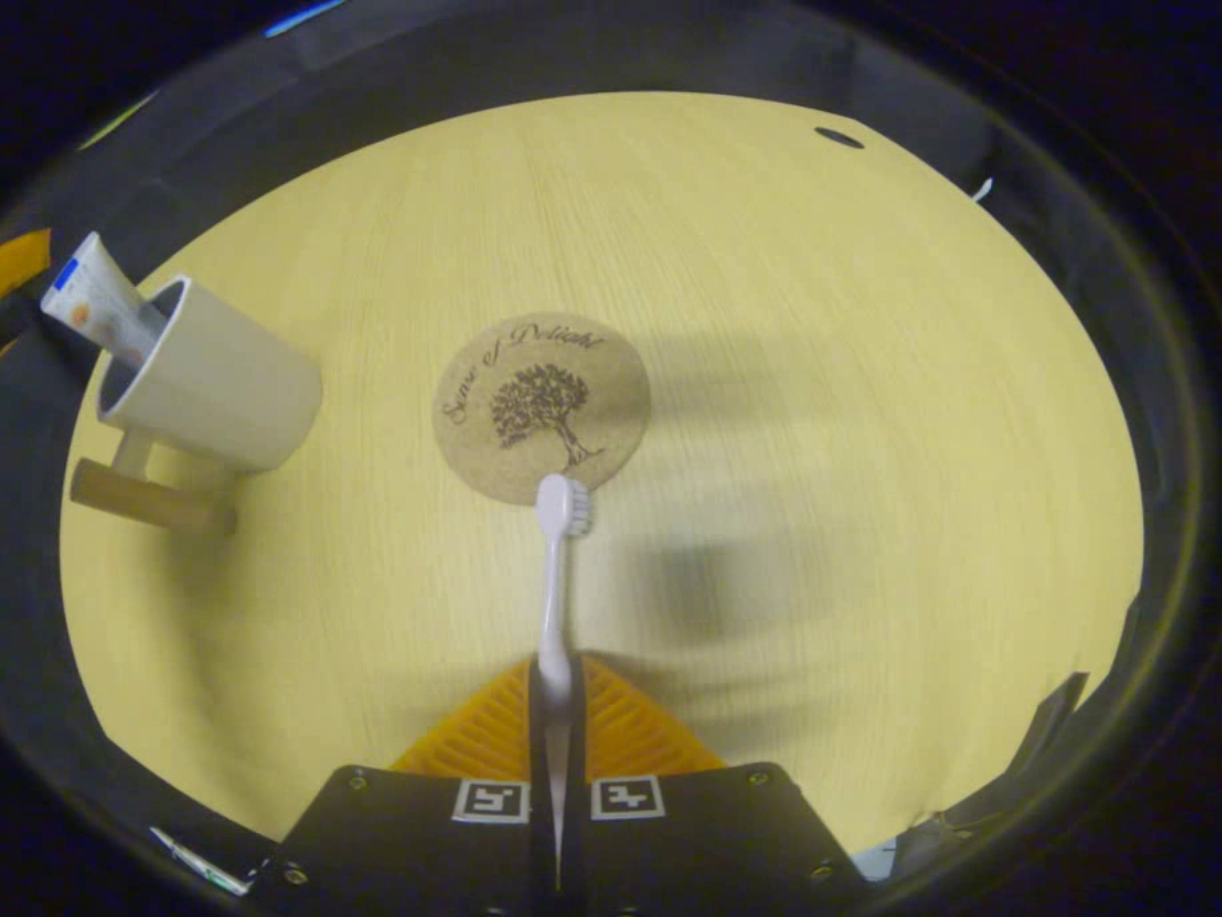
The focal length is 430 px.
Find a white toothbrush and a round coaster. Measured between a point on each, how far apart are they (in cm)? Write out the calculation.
White toothbrush: pixel (563, 498), depth ≈ 15.8 cm
Round coaster: pixel (539, 411), depth ≈ 17.9 cm
Difference across the image ≈ 4.2 cm
Depth difference = 17.9 − 15.8 = 2.1 cm
Distance = √(difference across the image² + depth difference²) = √(4.2² + 2.1²) = 4.7 cm
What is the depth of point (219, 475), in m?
0.207
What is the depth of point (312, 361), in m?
0.209
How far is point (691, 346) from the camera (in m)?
0.176
